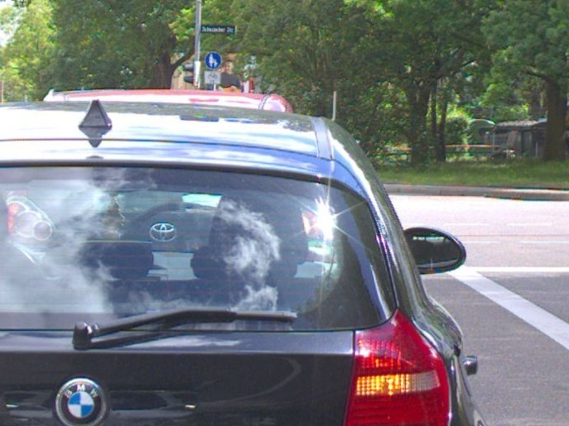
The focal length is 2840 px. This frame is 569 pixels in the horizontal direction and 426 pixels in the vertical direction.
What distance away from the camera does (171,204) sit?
5.50 m

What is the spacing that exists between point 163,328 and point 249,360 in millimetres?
193

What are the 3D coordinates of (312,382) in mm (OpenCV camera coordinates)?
(53, 319, 5398)

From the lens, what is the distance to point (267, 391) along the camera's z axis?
529cm

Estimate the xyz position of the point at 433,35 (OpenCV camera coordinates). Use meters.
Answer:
(3.57, -4.24, 67.90)

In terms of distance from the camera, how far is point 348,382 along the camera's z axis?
525 cm

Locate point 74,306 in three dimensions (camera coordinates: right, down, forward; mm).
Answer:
(-445, 198, 6018)

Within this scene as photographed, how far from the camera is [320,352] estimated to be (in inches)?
218

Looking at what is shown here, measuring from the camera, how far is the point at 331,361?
541 centimetres

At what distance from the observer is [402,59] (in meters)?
68.1

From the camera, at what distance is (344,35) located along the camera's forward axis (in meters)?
73.0

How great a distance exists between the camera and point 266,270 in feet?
18.9

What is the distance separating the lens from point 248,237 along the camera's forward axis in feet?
22.2
